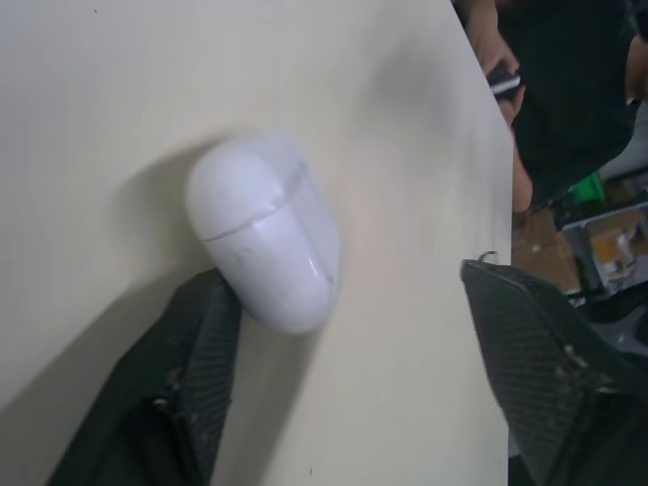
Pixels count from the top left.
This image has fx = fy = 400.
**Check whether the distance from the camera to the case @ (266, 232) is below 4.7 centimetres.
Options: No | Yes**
No

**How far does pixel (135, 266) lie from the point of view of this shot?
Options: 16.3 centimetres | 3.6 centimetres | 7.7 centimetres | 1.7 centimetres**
7.7 centimetres

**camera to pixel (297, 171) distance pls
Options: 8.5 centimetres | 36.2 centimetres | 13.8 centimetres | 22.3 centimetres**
8.5 centimetres

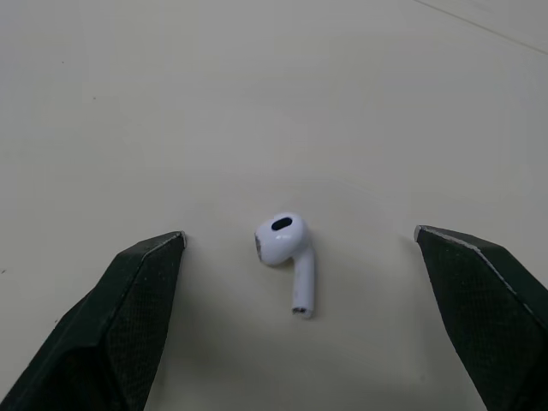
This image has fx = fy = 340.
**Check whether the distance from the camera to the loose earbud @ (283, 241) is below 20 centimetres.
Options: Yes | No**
Yes

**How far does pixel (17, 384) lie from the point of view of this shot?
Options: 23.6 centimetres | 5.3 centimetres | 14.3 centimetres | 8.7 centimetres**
5.3 centimetres

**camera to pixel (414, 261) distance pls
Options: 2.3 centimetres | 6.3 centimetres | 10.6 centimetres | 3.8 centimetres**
10.6 centimetres

